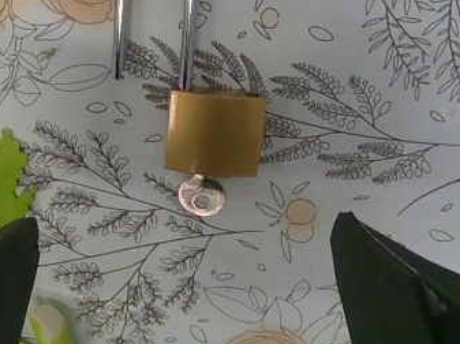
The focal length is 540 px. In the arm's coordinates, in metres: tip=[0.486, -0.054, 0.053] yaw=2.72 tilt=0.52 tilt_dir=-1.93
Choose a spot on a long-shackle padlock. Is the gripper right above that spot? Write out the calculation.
Long-shackle padlock: pixel (214, 126)
Going straight down, the gripper lands at: (190, 183)
Error right in the picture ~ 0.008 m
Error up in the picture ~ 0.022 m
Picture right, in the arm's axes = (cos(yaw), sin(yaw)) = (cos(2.72), sin(2.72)) = (-0.912, 0.409)
Picture up, in the arm's axes = (-sin(yaw), cos(yaw)) = (-0.409, -0.912)
Move = error right * picture right + error up * picture up = 0.008 * (-0.912, 0.409) + 0.022 * (-0.409, -0.912) = (-0.016, -0.017) m
Goal = tip + move = (0.486, -0.054) + (-0.016, -0.017) = (0.470, -0.071) m
Length of the move = sqrt((-0.016)**2 + (-0.017)**2) = 0.023 m
Lined up (within 0.02 m)? 0.023 >= 0.02, so no
